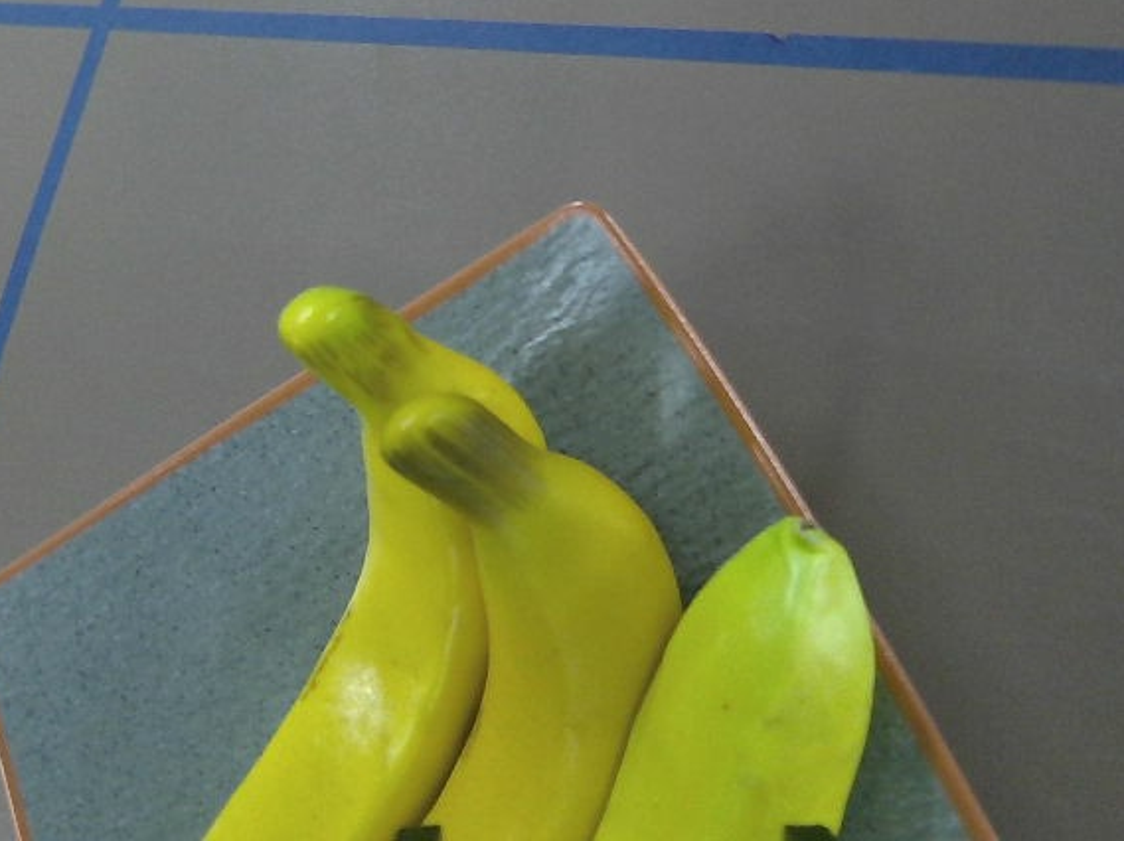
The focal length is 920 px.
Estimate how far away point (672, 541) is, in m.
0.20
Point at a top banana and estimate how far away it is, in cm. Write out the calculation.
Location: (751, 723)
Endpoints: (660, 666), (864, 737)
Span in pixels = √((864 − 660)² + (737 − 666)²) = 216 px
Real span ≈ 3.7 cm
Depth = focal length × real span / span in pixels = 920 × 3.7 / 216 = 15.8 cm
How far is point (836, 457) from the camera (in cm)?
24.0
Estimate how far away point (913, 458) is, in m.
0.23
